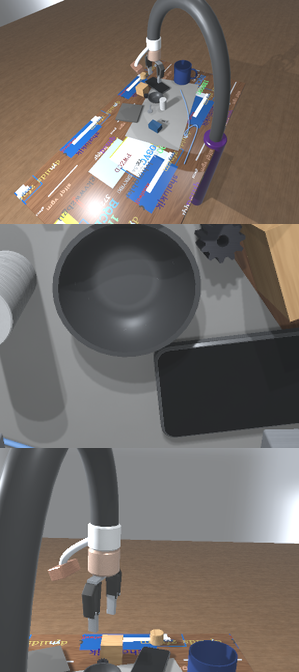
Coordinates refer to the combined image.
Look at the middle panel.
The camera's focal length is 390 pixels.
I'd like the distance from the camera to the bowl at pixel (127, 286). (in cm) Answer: The camera is separated from the bowl at pixel (127, 286) by 22.8 cm.
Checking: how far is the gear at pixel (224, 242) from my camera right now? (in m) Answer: From the lens, the gear at pixel (224, 242) is about 0.214 m away.
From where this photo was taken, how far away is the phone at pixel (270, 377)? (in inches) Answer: In this image, the depth of the phone at pixel (270, 377) is roughly 10.2 in.
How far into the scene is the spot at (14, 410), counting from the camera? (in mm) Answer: The camera is separated from the spot at (14, 410) by 265 mm.
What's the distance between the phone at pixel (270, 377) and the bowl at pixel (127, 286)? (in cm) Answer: The real-world distance between the phone at pixel (270, 377) and the bowl at pixel (127, 286) is approximately 11.0 cm.
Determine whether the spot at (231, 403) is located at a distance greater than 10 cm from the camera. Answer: Yep
